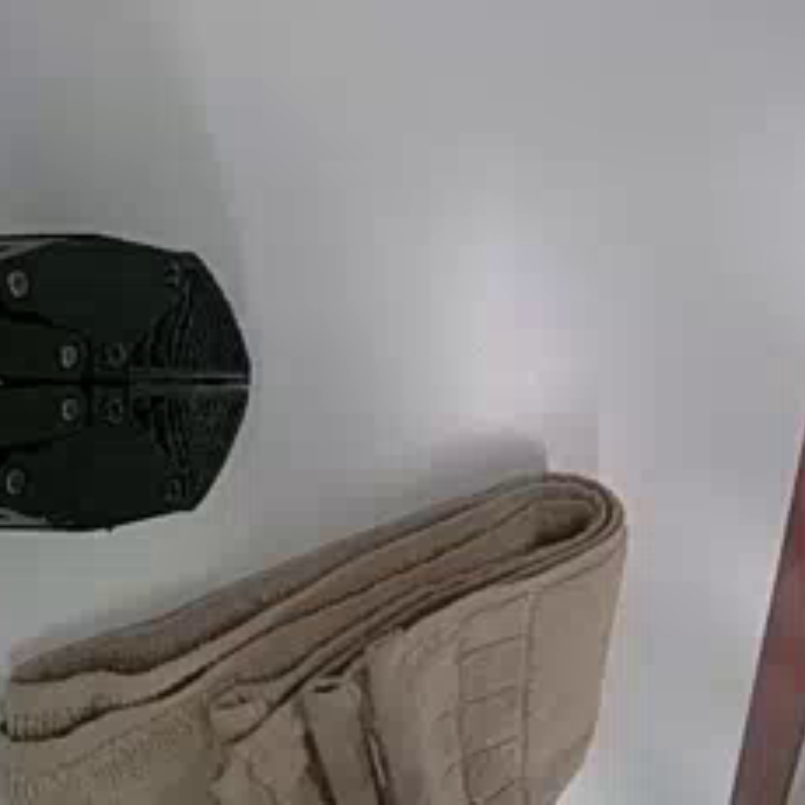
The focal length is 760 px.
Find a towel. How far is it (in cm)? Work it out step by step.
Location: (495, 663)
Opposite edges: (78, 638), (607, 638)
Size in pixels = 607 - 78 = 529 px
Real size ≈ 20.4 cm
Distance from the camera = focal length × real size / size in pixels = 760 × 20.4 / 529 = 29.3 cm
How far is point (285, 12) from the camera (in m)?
0.197
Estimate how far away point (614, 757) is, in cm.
50.9
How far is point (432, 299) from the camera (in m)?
0.266
